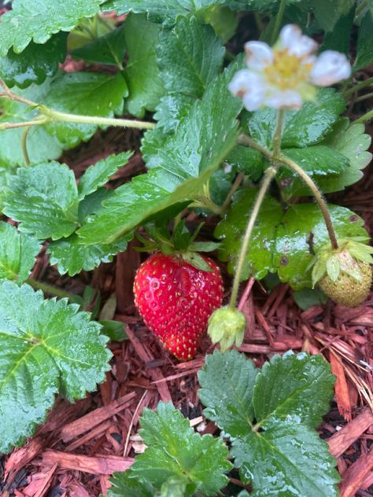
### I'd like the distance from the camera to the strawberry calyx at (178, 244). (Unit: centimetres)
25 centimetres.

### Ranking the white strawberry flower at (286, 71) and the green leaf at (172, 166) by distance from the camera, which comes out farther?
The green leaf.

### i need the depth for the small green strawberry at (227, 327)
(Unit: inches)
9 inches.

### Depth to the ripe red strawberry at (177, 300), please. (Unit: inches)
10 inches.

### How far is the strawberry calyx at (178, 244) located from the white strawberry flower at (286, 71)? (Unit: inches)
3 inches.

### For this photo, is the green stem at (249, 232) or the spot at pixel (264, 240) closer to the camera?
The green stem at (249, 232).

